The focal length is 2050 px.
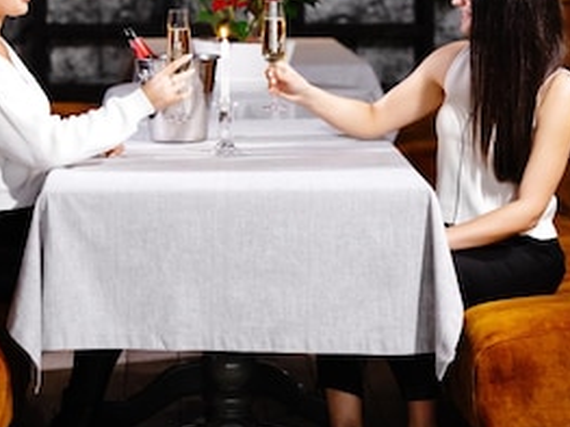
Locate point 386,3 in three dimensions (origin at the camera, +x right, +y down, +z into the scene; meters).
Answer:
(0.48, -0.99, 9.66)

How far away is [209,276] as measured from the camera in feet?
12.9

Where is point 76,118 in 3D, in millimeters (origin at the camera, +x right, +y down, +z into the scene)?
(-416, -191, 4085)

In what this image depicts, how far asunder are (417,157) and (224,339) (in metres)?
2.67

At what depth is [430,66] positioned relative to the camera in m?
4.64

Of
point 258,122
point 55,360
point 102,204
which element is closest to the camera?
point 102,204

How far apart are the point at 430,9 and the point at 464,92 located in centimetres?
522

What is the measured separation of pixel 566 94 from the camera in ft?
14.1

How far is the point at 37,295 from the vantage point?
3.91 meters

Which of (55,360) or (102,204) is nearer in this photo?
(102,204)

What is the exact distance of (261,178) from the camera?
153 inches

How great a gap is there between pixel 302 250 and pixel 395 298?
0.67 feet

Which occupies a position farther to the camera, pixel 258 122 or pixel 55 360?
pixel 55 360

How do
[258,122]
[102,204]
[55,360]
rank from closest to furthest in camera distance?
[102,204] < [258,122] < [55,360]

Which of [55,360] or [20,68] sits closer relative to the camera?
[20,68]

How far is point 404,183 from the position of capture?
3910 mm

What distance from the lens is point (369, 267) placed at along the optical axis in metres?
3.91

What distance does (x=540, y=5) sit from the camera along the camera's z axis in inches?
170

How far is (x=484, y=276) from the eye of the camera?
4.30 metres

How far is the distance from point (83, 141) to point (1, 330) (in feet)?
1.38

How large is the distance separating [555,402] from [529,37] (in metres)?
0.79

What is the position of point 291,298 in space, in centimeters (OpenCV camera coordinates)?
(1, 16, 393)

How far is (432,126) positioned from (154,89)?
2956 mm
